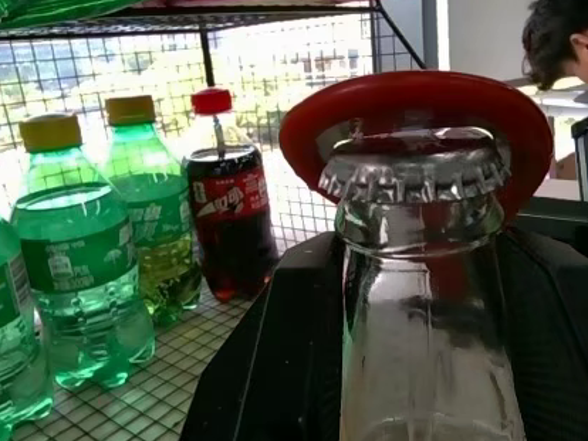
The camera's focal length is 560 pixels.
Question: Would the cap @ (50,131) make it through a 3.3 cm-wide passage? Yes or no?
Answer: Yes

